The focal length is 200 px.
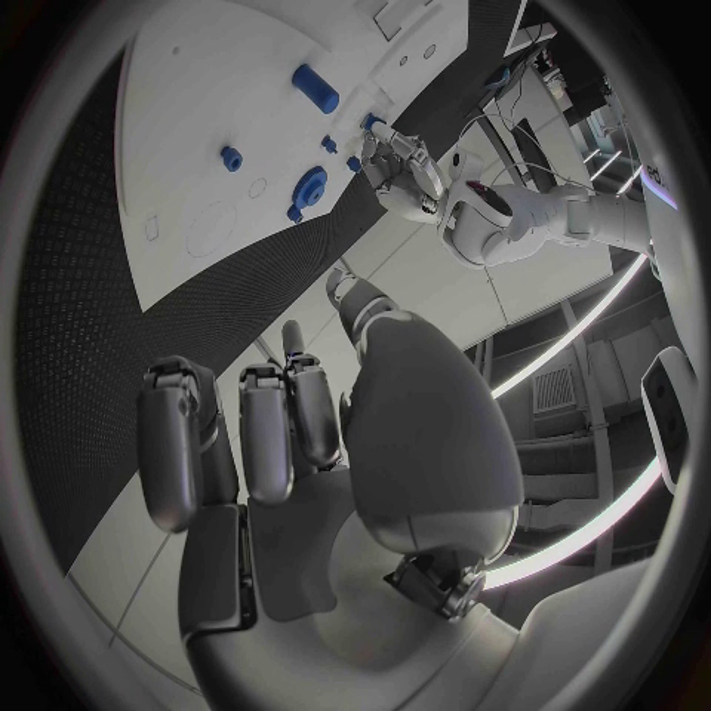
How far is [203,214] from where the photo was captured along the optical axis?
0.143 m

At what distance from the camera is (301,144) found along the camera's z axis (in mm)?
176

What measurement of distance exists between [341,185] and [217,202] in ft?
0.926

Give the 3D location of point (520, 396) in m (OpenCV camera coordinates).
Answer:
(2.548, 0.495, 2.310)

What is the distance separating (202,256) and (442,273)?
159.2 centimetres

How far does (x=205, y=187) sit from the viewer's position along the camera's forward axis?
123mm

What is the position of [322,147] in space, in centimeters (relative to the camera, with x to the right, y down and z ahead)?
(-3.6, -21.7, 20.7)

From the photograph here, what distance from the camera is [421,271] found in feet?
4.913

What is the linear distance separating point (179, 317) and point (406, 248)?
5.172 ft

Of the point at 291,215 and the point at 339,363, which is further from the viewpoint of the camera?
the point at 339,363

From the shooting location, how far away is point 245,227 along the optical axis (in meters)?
0.218

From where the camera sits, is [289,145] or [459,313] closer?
[289,145]

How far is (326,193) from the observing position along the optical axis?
0.331m

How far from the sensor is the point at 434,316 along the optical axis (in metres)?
1.561

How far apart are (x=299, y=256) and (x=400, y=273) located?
1220 millimetres

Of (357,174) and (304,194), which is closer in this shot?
(304,194)

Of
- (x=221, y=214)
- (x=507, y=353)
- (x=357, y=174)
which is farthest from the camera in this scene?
(x=507, y=353)

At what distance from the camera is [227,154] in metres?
0.101

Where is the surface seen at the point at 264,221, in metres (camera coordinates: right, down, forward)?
(-0.120, -0.150, 0.244)

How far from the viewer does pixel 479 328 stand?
143.3 centimetres

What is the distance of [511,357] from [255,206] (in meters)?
3.554

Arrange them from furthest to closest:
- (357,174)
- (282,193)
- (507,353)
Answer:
(507,353) → (357,174) → (282,193)

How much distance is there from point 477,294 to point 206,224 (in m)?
1.681
